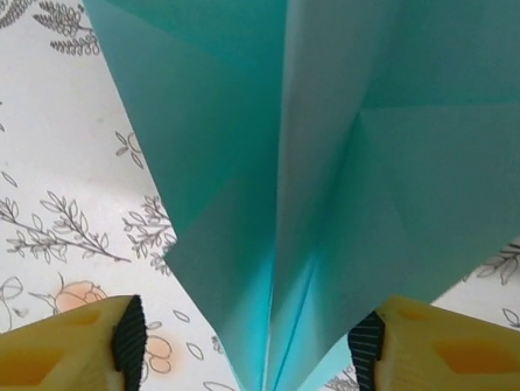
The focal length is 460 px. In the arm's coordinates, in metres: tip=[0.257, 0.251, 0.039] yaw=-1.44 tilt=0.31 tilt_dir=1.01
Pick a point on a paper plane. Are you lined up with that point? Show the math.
Paper plane: at (332, 93)
Where the gripper would land: (270, 254)
Gap right in the picture ≈ 0.015 m
Gap up in the picture ≈ 0.044 m
Picture right, in the arm's axes = (cos(yaw), sin(yaw)) = (cos(-1.44), sin(-1.44)) = (0.130, -0.991)
Picture up, in the arm's axes = (-sin(yaw), cos(yaw)) = (0.991, 0.130)
Move = gap right × picture right + gap up × picture up = 0.015 × (0.130, -0.991) + 0.044 × (0.991, 0.130) = (0.046, -0.009) m
Goal = tip + move = (0.257, 0.251) + (0.046, -0.009) = (0.303, 0.242) m
Distance to move = √(0.046² + (-0.009)²) = 0.047 m
Lined up (within 0.02 m)? 0.047 ≥ 0.02, so no
